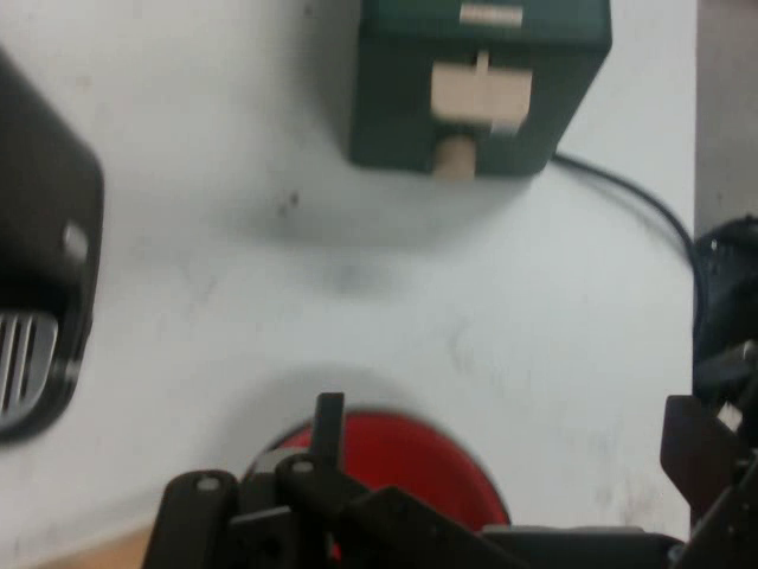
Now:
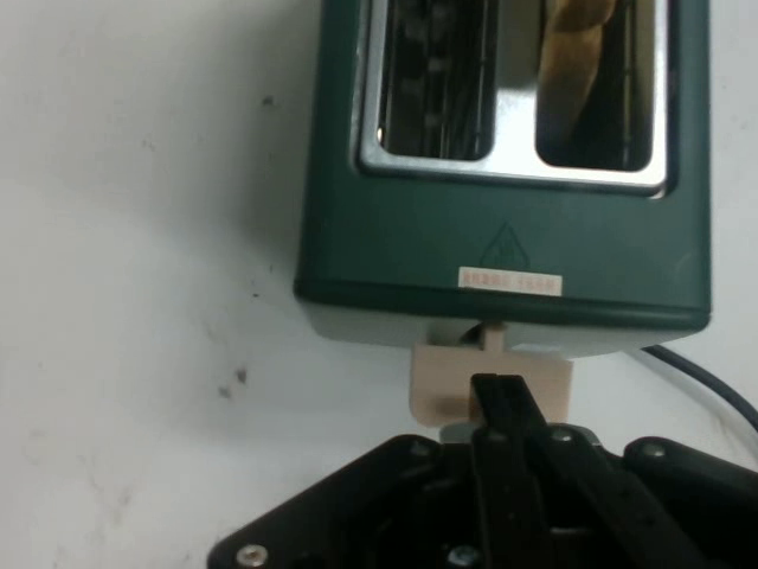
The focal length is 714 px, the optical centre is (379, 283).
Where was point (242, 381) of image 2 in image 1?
[294, 204]
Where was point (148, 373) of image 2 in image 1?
[225, 199]
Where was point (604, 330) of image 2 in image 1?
[551, 52]
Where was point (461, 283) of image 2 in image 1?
[461, 19]
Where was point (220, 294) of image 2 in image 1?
[276, 144]
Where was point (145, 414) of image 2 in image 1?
[223, 226]
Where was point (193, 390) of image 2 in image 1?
[259, 210]
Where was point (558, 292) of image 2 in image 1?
[520, 22]
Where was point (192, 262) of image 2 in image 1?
[254, 122]
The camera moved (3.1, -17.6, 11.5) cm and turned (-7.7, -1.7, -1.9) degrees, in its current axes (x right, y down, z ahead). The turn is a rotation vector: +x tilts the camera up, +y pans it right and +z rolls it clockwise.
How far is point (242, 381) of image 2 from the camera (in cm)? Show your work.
In image 1: (294, 204)
Lens distortion: small
Corrected for the turn = (294, 204) rotated by (7.7, 1.7, 1.9) degrees = (318, 103)
Parallax in y = 103 - 381 = -278 px
Pixels from centre = 103 - 283 = -180 px
Depth = (focal length · move down - pixels from centre · move ahead) / parallax = (714 · (-17.6) - (-180) · 11.5) / (-278) = (-12566.4 - (-2070)) / (-278) = -10496.4 / (-278) = 37.8 cm
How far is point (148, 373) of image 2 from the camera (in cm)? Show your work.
In image 1: (225, 199)
Lens distortion: small
Corrected for the turn = (225, 199) rotated by (7.7, 1.7, 1.9) degrees = (248, 95)
Parallax in y = 95 - 373 = -278 px
Pixels from centre = 95 - 283 = -188 px
Depth = (focal length · move down - pixels from centre · move ahead) / parallax = (714 · (-17.6) - (-188) · 11.5) / (-278) = (-12566.4 - (-2162)) / (-278) = -10404.4 / (-278) = 37.4 cm
